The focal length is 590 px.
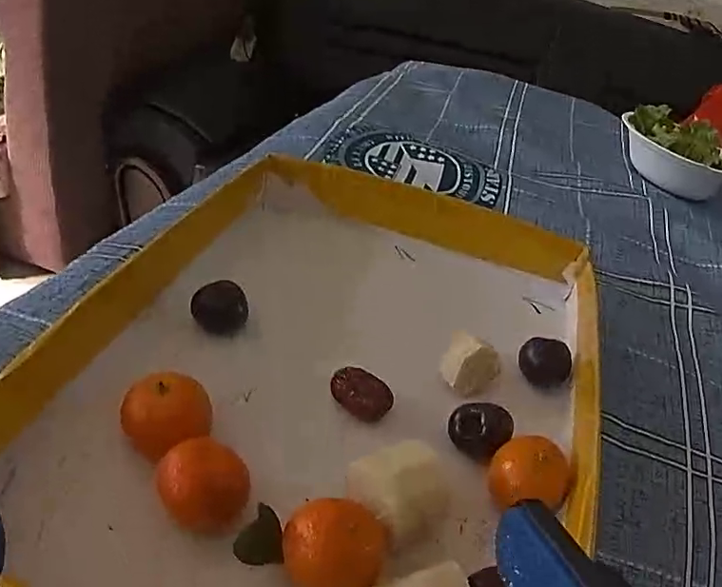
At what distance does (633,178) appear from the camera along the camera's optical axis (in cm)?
59.5

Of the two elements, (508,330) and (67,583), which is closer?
(67,583)

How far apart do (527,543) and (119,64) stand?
149.5 cm

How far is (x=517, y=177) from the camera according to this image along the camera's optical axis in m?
0.538

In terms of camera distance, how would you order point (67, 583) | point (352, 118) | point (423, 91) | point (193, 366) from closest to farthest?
point (67, 583) < point (193, 366) < point (352, 118) < point (423, 91)

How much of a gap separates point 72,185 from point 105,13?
45.1 centimetres

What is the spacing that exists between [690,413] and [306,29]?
1582mm

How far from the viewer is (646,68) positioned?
1391mm

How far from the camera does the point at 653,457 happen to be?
279 mm

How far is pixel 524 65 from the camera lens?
1.480 m

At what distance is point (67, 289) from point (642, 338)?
36.2 centimetres

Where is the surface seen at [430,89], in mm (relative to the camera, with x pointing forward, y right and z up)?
(682, 91, 246)

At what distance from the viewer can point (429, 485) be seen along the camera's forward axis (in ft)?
0.677

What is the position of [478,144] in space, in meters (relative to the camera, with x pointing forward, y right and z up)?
(0.587, 0.126, 0.154)

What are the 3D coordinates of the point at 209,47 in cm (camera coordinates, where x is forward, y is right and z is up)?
(158.4, -42.0, 73.7)

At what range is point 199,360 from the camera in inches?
10.92

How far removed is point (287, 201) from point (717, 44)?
163.7 cm

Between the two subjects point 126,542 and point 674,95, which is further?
point 674,95

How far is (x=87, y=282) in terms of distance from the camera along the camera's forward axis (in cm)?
30.6

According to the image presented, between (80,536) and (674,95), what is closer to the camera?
(80,536)

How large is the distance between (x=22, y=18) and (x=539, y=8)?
4.341 ft

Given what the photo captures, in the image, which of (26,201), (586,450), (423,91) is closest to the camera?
(586,450)

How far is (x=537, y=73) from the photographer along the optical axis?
1465 millimetres
